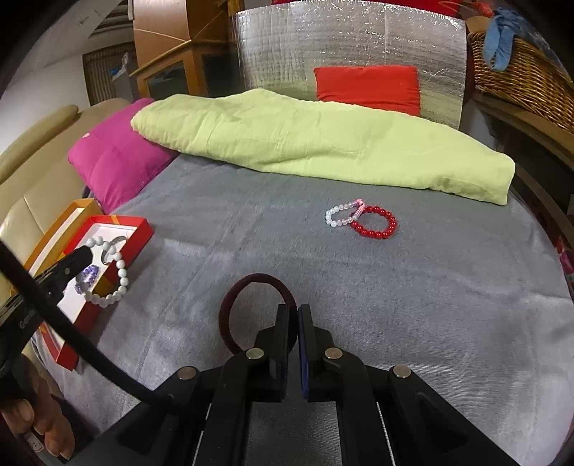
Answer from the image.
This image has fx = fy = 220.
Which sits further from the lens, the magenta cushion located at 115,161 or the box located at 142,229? magenta cushion
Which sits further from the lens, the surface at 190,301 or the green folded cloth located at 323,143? green folded cloth located at 323,143
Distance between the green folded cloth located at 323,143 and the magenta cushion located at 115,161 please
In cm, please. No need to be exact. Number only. 51
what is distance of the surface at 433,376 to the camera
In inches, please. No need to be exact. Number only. 5
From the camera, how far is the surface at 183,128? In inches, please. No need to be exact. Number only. 15
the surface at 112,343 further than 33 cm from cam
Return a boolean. False
